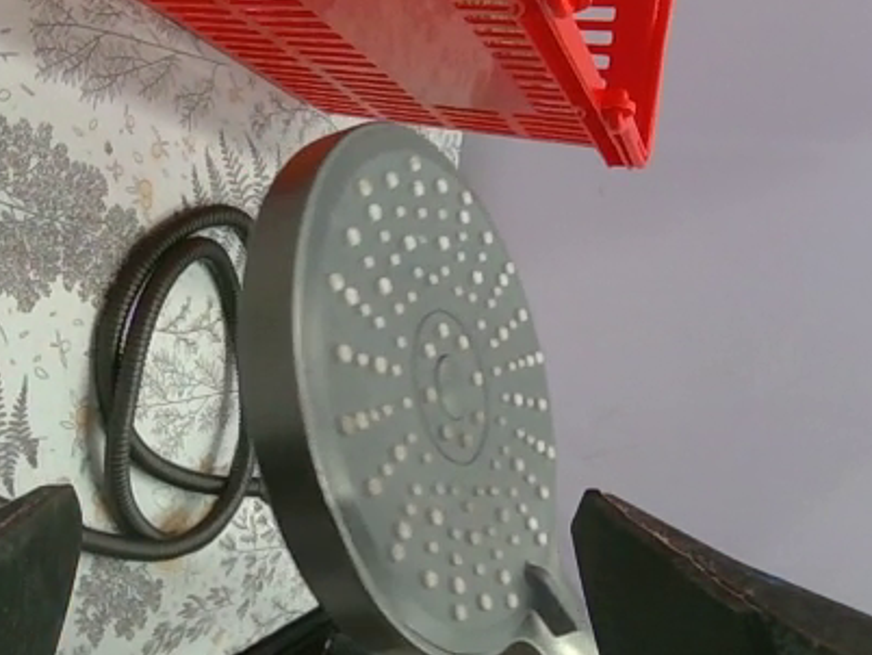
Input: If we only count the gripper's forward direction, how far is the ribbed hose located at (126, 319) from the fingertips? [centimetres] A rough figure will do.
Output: 25cm
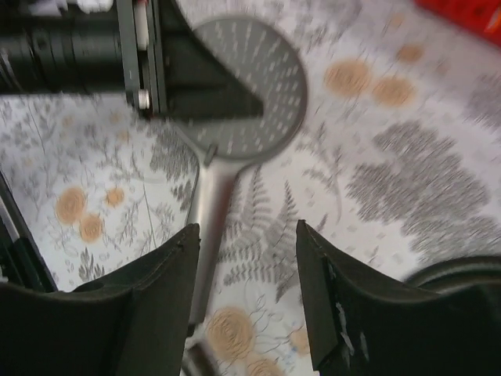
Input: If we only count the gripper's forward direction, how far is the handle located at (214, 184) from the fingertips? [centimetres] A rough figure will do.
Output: 9cm
